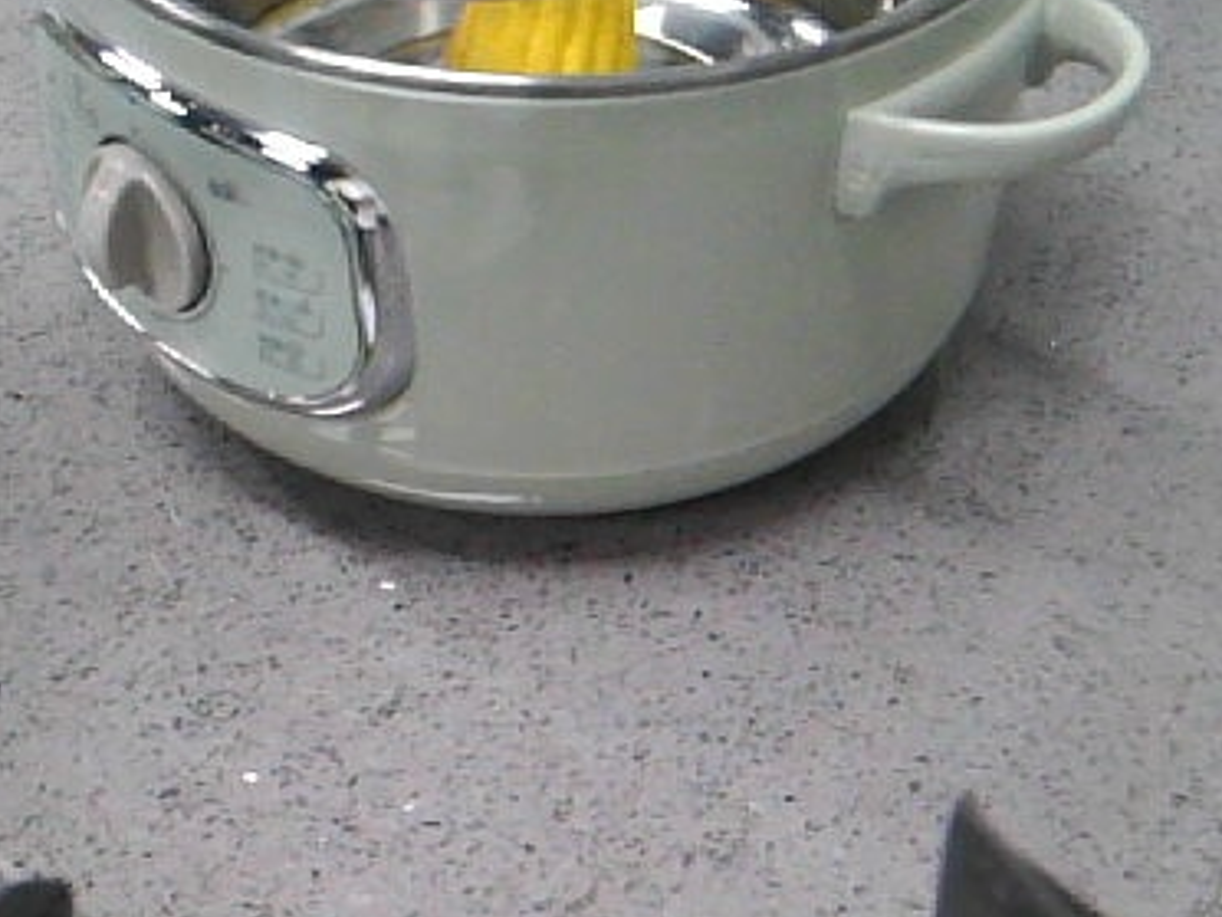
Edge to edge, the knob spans 4 cm.
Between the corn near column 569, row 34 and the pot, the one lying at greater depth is the corn.
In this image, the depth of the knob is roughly 35 cm.
